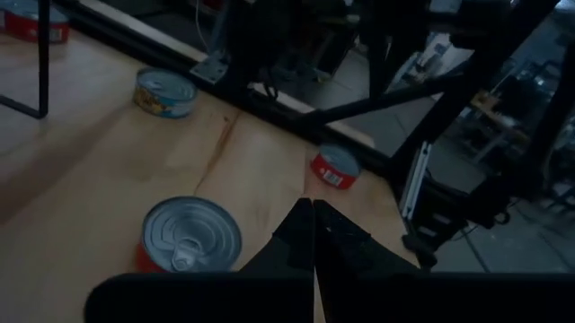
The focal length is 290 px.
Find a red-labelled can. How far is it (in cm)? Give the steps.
Pixel: (336, 169)
Opposite edges: (316, 155), (356, 177)
Size in the image = √((356 - 316)² + (177 - 155)²) = 46 px
Actual size ≈ 7.5 cm
Distance from the camera = focal length × actual size / size in the image = 290 × 7.5 / 46 = 47.3 cm
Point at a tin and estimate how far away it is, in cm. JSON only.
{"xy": [164, 93], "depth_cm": 40.5}
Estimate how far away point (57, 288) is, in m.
0.20
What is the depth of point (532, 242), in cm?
331.0
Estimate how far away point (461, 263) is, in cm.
223.9
